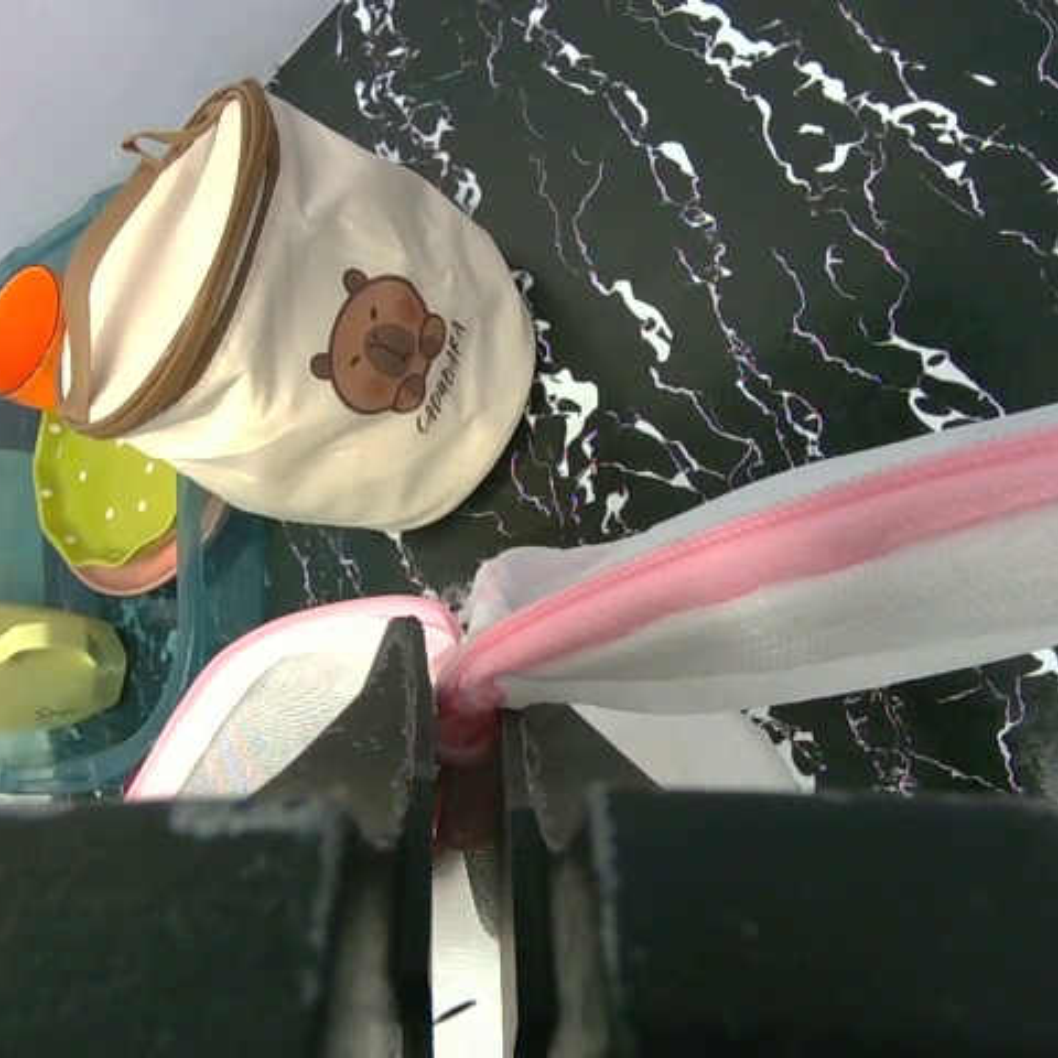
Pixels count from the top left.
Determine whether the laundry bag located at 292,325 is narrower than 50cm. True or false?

true

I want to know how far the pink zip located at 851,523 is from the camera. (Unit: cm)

9.6cm

